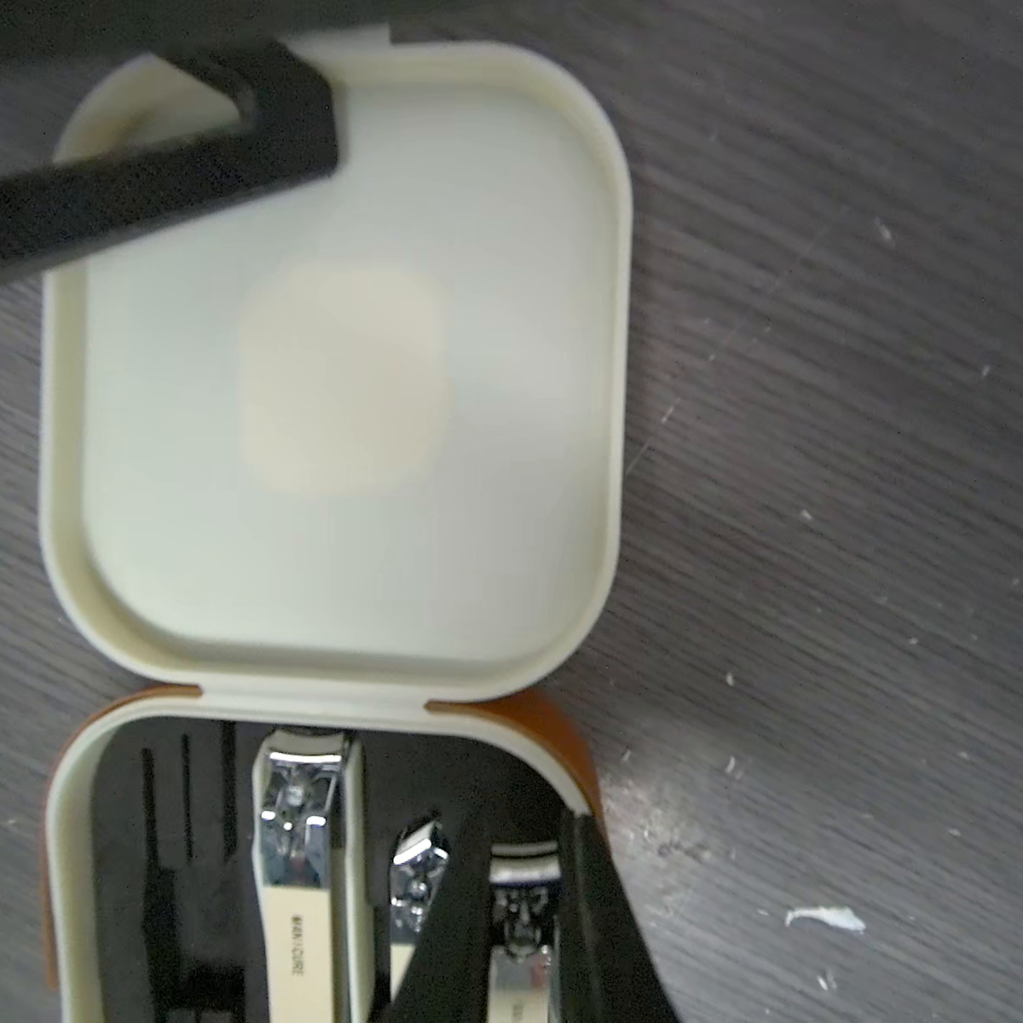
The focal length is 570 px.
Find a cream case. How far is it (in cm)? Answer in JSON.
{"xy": [334, 371], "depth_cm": 10.3}
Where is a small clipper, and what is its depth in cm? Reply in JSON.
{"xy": [300, 761], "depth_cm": 10.3}
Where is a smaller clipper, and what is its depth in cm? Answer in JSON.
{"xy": [527, 875], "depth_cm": 8.2}
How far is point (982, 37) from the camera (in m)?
0.098
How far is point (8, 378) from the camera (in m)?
0.114
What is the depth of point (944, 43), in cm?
9.8
